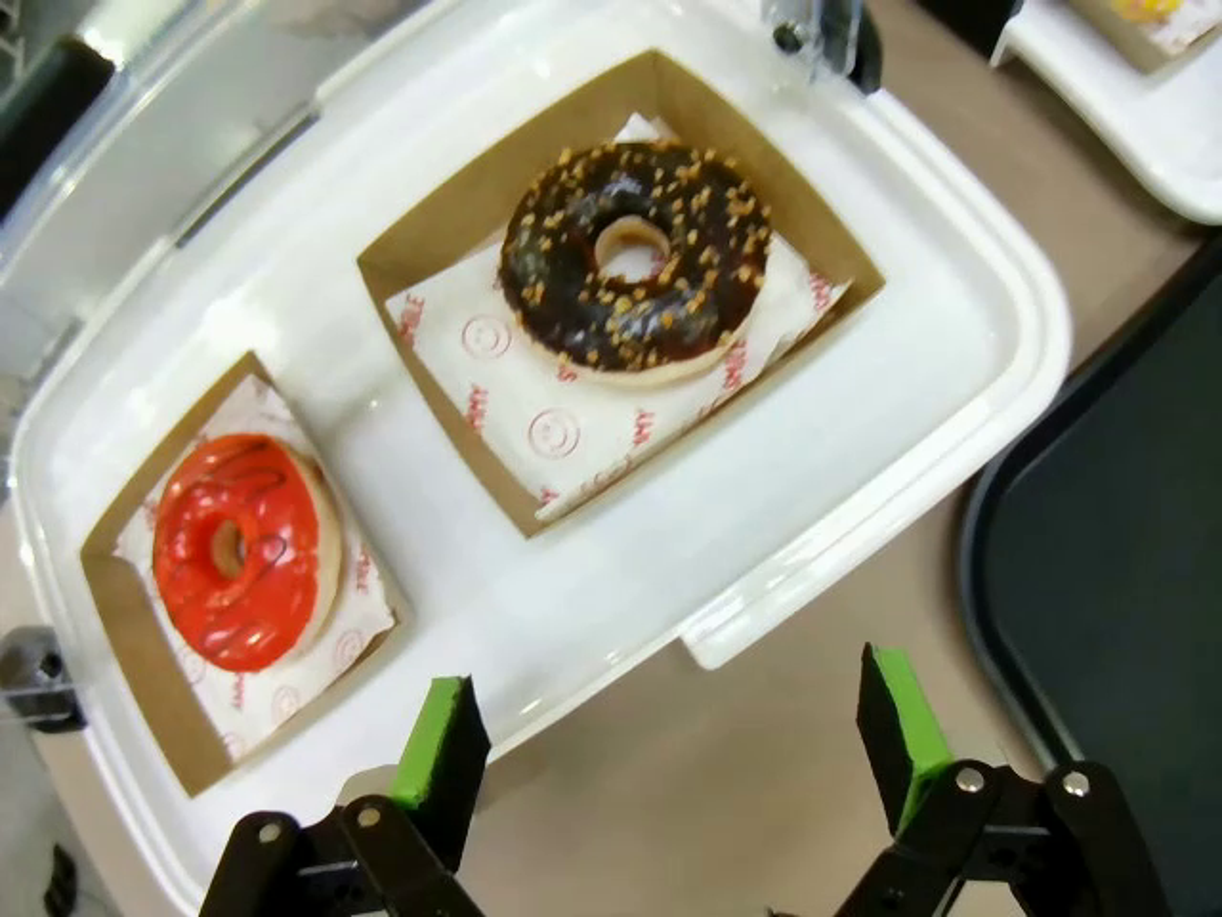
Input: In the actual world, the black tray seen at 1093,526 is how far from the white tray seen at 732,530, in cm? Return JSON.
Output: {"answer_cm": 13.8}
Input: Let's figure out how wide the donut seen at 676,199 is. [cm] Return JSON.
Output: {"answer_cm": 8.8}
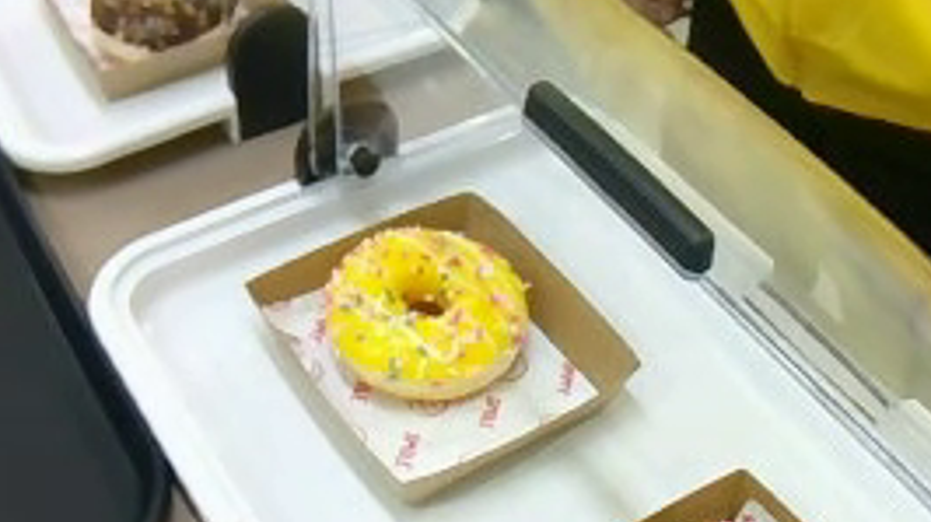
Input: In the actual world, the yellow donut seen at 421,306 is how far from the chocolate donut seen at 159,5, in cm? Return JSON.
Output: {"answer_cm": 30.3}
Input: Let's figure out how wide the yellow donut seen at 421,306 is. [cm] Return JSON.
Output: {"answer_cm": 8.9}
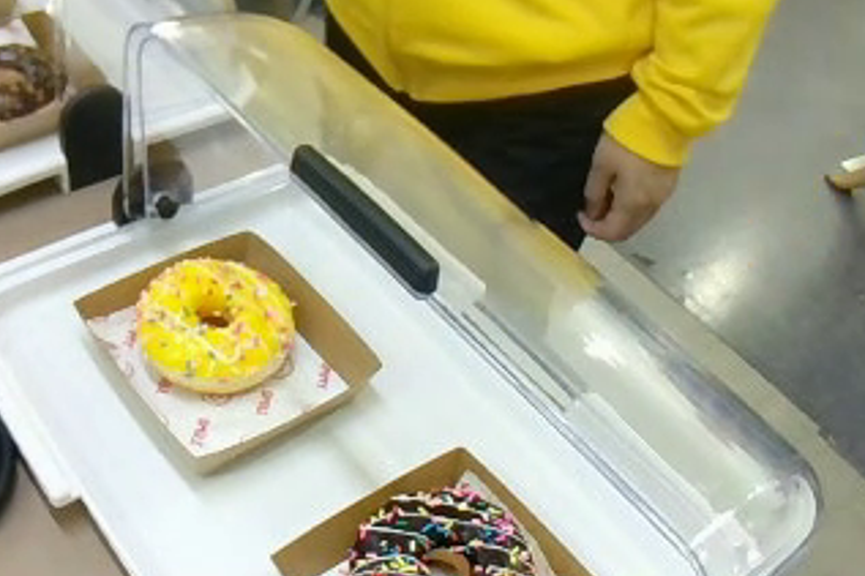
Input: In the actual world, the yellow donut seen at 211,320 is how far from the chocolate donut seen at 6,85, in cm? Return JSON.
Output: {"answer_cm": 30.2}
